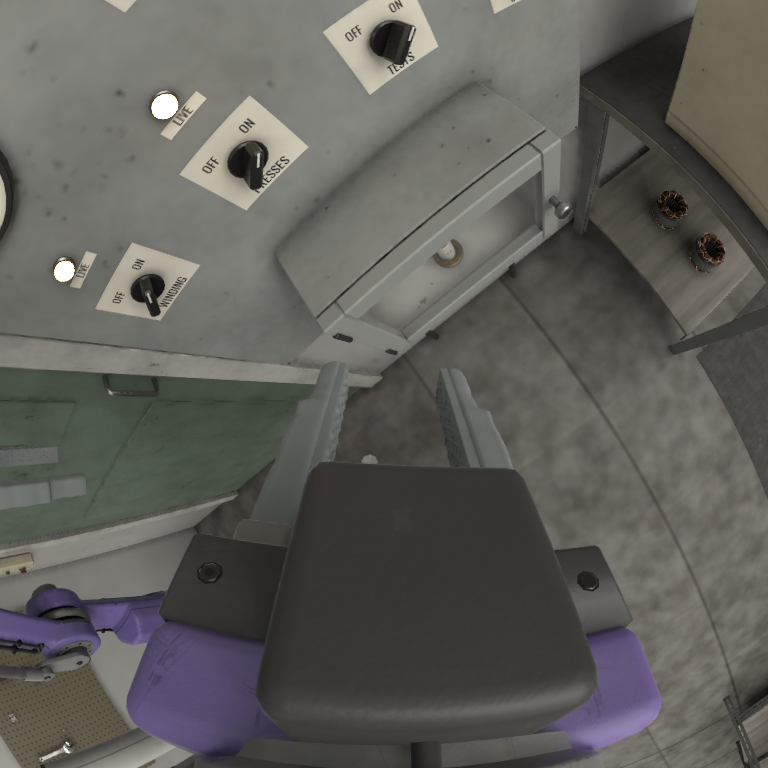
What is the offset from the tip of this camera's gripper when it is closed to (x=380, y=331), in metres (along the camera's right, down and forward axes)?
(-0.008, -0.064, 0.284)

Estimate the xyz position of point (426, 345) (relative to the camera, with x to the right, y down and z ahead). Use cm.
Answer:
(17.2, -15.5, 147.3)

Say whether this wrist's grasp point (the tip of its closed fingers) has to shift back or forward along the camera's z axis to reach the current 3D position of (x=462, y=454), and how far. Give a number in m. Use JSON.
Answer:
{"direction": "back", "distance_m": 0.058}

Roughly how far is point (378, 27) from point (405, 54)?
0.035 m

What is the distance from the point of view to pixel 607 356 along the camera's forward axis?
119.0cm

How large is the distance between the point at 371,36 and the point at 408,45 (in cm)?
3.3

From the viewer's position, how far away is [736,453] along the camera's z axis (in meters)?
0.946

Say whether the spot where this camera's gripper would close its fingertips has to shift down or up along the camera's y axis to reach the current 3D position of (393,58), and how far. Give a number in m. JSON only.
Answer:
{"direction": "up", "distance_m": 0.275}

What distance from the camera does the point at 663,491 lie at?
107.5 cm

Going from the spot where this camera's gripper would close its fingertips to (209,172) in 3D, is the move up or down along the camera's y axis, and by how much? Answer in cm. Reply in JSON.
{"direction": "up", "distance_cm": 18.7}

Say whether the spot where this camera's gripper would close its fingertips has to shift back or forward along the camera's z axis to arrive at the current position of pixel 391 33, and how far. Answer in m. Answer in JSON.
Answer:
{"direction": "forward", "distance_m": 0.042}

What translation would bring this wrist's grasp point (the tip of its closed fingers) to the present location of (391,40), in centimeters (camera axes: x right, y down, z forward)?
(0.2, -29.0, 4.7)

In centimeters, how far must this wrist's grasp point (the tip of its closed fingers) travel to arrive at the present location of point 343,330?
23.6

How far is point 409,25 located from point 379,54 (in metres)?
0.043

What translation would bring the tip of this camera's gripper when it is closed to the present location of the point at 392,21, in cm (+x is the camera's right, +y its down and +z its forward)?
(0.3, -30.6, 3.5)

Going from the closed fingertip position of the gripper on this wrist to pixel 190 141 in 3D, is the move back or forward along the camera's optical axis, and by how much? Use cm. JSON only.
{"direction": "forward", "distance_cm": 5.7}

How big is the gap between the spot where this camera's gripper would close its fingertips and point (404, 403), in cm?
133.9

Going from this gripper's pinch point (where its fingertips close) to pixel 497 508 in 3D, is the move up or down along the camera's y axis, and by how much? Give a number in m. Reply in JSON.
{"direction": "down", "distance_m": 0.017}

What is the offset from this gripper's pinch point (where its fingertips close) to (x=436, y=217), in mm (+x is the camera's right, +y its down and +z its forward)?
(47, -160, 160)

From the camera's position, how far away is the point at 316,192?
1.192 feet
